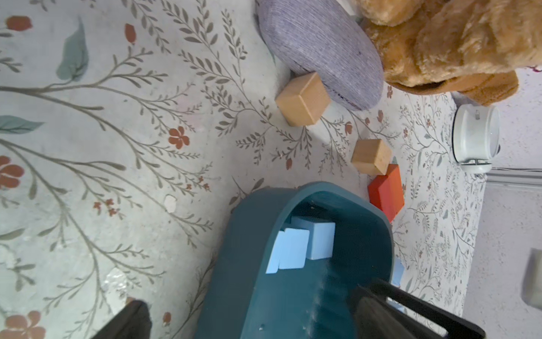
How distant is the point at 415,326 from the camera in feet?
0.519

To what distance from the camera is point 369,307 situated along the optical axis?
9.8cm

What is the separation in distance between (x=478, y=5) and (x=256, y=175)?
193 mm

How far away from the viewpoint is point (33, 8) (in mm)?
117

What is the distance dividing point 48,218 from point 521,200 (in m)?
1.034

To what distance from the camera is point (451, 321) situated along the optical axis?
19.3 centimetres

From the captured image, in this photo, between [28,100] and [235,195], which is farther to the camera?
[235,195]

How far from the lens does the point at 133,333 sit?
70mm

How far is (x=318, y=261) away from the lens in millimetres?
256

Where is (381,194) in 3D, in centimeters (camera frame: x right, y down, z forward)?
(13.3, 2.9, 31.1)

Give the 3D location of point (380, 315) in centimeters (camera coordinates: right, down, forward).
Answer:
(3.8, 4.8, 9.0)

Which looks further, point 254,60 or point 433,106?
point 433,106

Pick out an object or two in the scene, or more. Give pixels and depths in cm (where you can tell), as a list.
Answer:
- grey pouch [320, 42]: 19.5 cm
- tray wall [259, 220]

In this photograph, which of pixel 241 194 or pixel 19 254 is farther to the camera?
pixel 241 194

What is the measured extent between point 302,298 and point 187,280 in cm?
12.1

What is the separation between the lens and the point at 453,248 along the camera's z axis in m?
0.532

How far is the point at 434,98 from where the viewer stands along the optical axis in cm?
43.0

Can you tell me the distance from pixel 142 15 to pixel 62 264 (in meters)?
0.141
